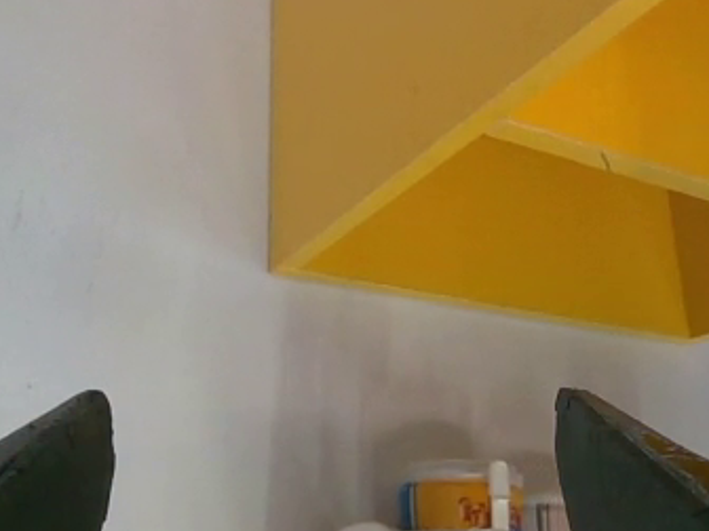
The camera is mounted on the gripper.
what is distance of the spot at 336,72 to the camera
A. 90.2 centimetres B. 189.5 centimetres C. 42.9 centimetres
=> C
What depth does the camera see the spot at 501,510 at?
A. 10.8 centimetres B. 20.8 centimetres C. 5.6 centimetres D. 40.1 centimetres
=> D
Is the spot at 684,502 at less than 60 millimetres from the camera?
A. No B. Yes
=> A
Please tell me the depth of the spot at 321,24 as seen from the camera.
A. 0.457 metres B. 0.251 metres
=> A
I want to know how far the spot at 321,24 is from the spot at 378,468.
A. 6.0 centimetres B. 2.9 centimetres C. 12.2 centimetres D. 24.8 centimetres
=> D
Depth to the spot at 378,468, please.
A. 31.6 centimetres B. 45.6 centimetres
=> B
